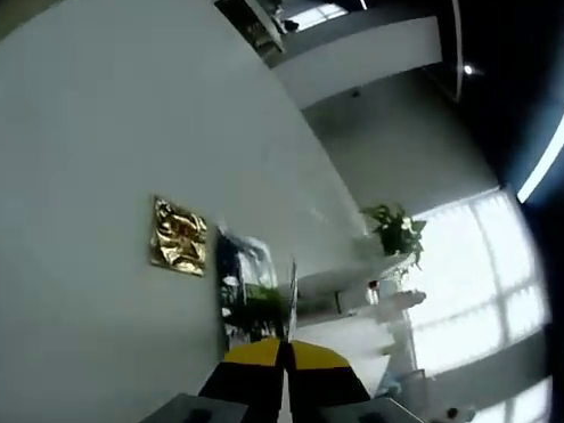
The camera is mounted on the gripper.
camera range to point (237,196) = 32.6 cm
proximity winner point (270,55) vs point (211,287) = point (211,287)
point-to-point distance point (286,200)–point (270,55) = 258.4 cm
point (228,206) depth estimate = 29.7 cm
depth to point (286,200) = 49.0 cm
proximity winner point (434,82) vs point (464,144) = point (464,144)
